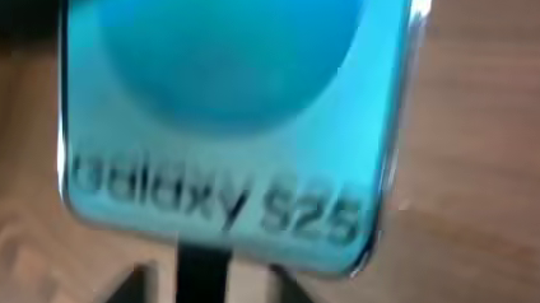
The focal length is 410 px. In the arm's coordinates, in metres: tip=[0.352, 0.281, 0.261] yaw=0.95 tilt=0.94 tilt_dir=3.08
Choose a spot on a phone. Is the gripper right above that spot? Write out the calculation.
Phone: at (241, 70)
Where the gripper would land: (427, 278)
Offset right in the image ≈ 0.024 m (measured in the arm's xy plane; from this camera angle, the point appears left of the landing spot)
Offset up in the image ≈ 0.037 m
Image right, in the arm's axes = (cos(yaw), sin(yaw)) = (cos(0.95), sin(0.95)) = (0.582, 0.813)
Image up, in the arm's axes = (-sin(yaw), cos(yaw)) = (-0.813, 0.582)
Move = offset right × image right + offset up × image up = 0.024 × (0.582, 0.813) + 0.037 × (-0.813, 0.582) = (-0.016, 0.041) m
New position = tip + move = (0.352, 0.281) + (-0.016, 0.041) = (0.336, 0.322) m
Distance to move = √((-0.016)² + 0.041²) = 0.044 m
Lined up (within 0.02 m)? 0.044 ≥ 0.02, so no
